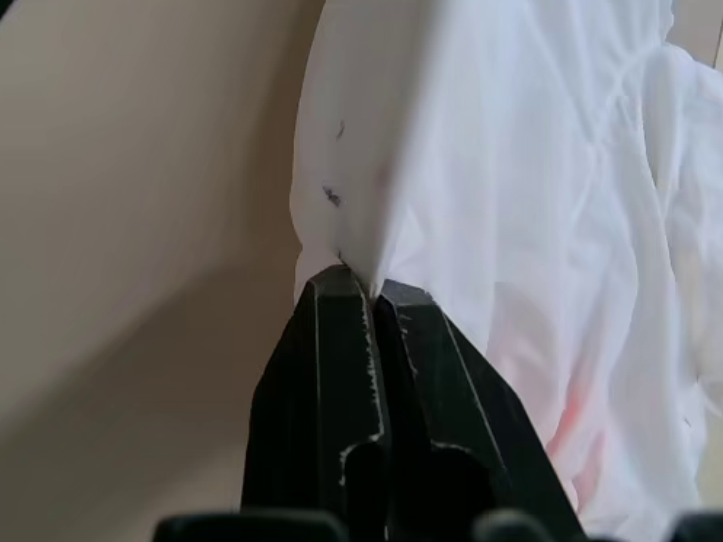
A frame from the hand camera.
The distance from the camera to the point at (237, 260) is 11.1 centimetres.
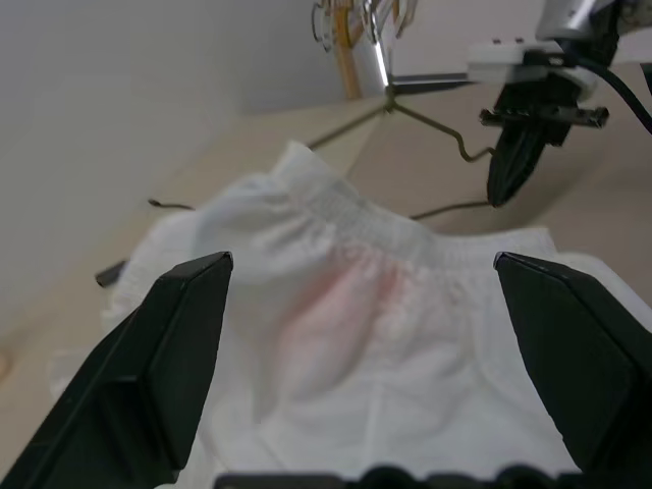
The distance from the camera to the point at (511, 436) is 25.0 centimetres.
